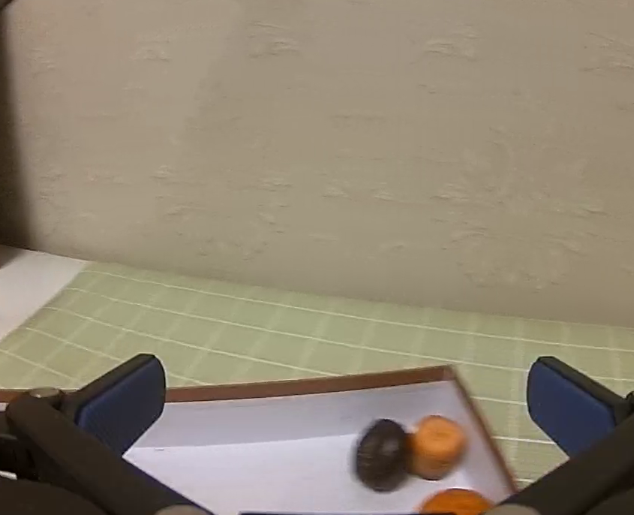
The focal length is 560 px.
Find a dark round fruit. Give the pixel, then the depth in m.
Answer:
[382, 455], 0.278 m

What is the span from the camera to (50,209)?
0.589 metres

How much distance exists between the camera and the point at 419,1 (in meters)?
0.385

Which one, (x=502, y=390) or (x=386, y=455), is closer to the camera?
(x=386, y=455)

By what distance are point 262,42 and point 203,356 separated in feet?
0.835

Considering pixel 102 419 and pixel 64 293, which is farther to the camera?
pixel 64 293

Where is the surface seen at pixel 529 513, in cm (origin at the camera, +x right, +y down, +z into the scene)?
(2.6, 3.3, 6.2)

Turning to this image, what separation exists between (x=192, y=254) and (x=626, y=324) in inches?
16.20

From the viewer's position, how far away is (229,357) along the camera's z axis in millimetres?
404

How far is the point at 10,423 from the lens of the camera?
0.286 ft

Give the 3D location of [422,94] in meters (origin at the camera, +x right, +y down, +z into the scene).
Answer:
(0.080, -0.126, 0.414)

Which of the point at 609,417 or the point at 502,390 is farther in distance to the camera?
the point at 502,390

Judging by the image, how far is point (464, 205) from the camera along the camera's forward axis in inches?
17.31

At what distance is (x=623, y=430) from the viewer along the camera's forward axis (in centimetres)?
8.0

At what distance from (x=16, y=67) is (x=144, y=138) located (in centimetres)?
19.4

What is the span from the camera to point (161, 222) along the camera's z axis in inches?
21.34

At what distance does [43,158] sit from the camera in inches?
22.20

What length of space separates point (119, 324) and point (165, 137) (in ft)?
0.585

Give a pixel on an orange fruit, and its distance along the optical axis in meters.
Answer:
[438,445], 0.280 meters
